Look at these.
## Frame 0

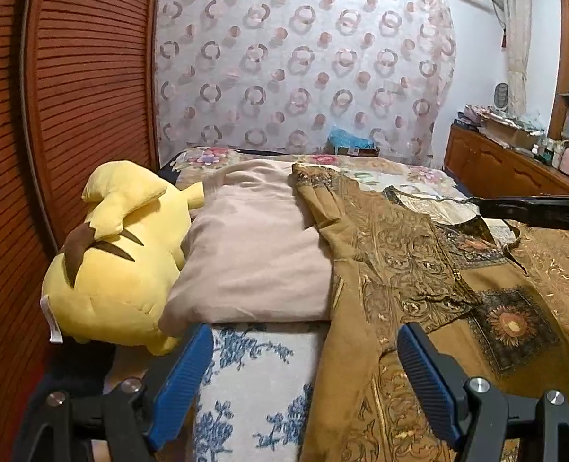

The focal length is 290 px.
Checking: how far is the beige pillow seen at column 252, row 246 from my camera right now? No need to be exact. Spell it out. two hundred fifty-five millimetres
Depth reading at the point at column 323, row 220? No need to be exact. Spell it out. two hundred seventy millimetres
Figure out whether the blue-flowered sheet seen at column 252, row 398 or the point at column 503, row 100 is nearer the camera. the blue-flowered sheet seen at column 252, row 398
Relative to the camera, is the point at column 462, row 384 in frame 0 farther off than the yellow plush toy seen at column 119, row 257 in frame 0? no
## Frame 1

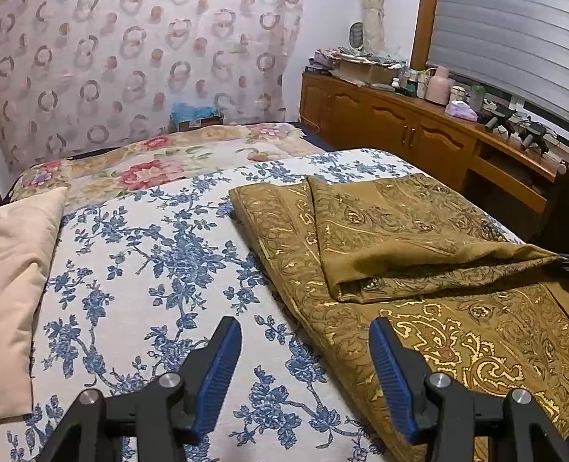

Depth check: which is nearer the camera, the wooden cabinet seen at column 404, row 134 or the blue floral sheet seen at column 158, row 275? the blue floral sheet
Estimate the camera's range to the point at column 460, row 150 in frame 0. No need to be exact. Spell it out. one thousand nine hundred forty-nine millimetres
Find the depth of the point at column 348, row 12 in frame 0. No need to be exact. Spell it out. one thousand six hundred one millimetres
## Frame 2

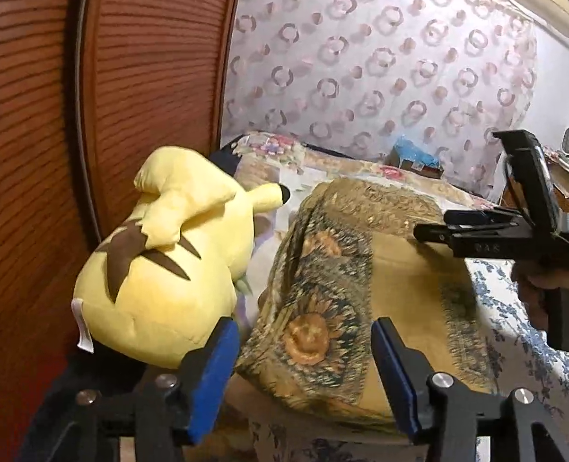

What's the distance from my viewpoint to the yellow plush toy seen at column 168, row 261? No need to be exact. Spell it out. three hundred sixty-six millimetres
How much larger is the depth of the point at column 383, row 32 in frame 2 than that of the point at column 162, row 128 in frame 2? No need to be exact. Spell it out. seven hundred seventy-six millimetres
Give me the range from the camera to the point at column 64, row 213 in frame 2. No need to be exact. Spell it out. four hundred seventy-nine millimetres
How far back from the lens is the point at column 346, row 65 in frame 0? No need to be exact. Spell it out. one thousand eight hundred twenty-one millimetres
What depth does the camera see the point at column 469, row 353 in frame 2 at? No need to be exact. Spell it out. one hundred fifty-two millimetres
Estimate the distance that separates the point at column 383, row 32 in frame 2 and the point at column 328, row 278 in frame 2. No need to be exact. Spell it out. one thousand nine hundred eighty-two millimetres
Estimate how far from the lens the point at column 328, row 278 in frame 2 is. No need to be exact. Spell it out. one hundred ninety-eight millimetres
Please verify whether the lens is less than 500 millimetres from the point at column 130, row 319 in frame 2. yes
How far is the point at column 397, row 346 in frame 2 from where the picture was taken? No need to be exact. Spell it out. eighty-nine millimetres
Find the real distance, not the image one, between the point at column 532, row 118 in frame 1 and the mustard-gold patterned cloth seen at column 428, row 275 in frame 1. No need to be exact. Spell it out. one thousand six hundred fifty-eight millimetres
